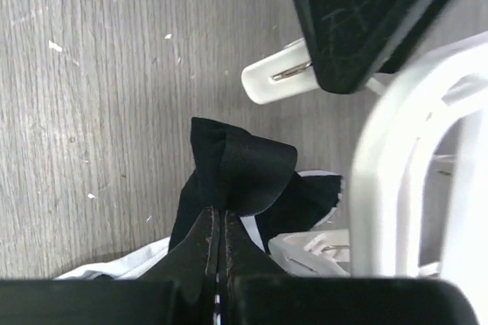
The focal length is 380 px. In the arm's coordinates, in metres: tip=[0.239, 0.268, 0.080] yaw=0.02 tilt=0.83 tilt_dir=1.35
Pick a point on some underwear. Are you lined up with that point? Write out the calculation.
Underwear: pixel (241, 162)
Going straight down, the gripper lands at: (189, 196)
Gap right in the picture ~ 0.006 m
Gap up in the picture ~ 0.023 m
Picture right, in the arm's axes = (cos(yaw), sin(yaw)) = (cos(0.02), sin(0.02)) = (1.000, 0.020)
Picture up, in the arm's axes = (-sin(yaw), cos(yaw)) = (-0.020, 1.000)
Move = gap right * picture right + gap up * picture up = 0.006 * (1.000, 0.020) + 0.023 * (-0.020, 1.000) = (0.006, 0.023) m
New position = tip + move = (0.239, 0.268) + (0.006, 0.023) = (0.245, 0.291) m
Distance to move = sqrt(0.006**2 + 0.023**2) = 0.024 m
Lined up (within 0.02 m)? 0.024 >= 0.02, so no
